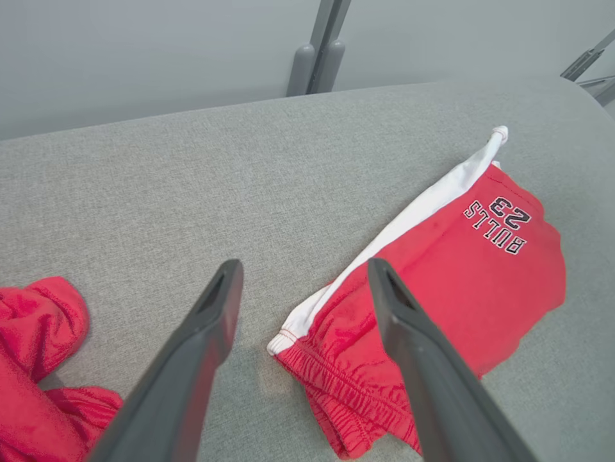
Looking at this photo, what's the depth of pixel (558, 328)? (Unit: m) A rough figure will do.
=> 0.29 meters
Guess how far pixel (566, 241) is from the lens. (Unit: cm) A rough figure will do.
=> 35 centimeters
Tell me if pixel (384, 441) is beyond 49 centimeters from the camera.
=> no
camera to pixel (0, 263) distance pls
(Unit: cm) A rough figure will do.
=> 21 centimeters
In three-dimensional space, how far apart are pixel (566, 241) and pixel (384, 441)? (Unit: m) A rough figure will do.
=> 0.31 meters
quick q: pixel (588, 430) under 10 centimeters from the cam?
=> no
